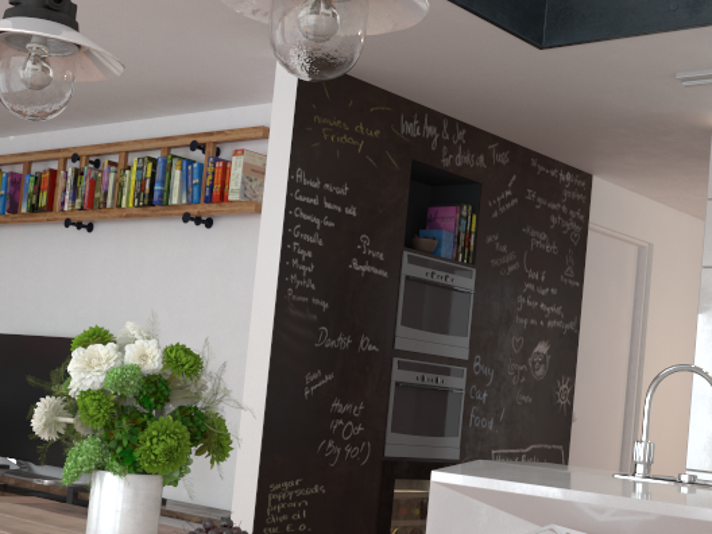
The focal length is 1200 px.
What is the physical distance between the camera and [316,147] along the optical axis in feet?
17.0

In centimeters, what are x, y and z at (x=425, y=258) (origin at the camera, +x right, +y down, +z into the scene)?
(33, -4, 575)

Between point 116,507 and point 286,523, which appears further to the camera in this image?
point 286,523

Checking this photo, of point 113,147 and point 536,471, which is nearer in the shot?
point 536,471

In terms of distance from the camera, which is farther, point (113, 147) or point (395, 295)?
point (113, 147)

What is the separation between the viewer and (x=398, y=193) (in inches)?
221

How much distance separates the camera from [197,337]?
6108 mm

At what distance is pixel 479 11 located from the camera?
4352 millimetres

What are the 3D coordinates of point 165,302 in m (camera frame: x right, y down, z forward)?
(-1.01, 0.19, 6.31)

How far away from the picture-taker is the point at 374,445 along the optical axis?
547 cm

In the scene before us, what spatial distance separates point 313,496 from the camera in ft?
17.0

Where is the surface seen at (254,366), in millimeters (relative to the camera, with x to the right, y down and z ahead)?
(-429, 419, 5034)

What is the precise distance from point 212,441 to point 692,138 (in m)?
4.22

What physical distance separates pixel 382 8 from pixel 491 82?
124 inches

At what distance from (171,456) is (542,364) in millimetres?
4653

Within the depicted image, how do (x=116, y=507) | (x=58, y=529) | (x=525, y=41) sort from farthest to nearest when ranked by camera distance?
(x=525, y=41) > (x=58, y=529) > (x=116, y=507)

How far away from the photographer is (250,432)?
4994mm

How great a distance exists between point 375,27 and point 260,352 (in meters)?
2.96

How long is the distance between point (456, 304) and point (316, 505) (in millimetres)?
1329

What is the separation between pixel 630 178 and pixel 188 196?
102 inches

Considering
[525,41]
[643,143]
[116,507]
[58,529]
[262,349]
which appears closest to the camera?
[116,507]

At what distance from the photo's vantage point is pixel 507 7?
449 cm

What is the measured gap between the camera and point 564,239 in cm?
672
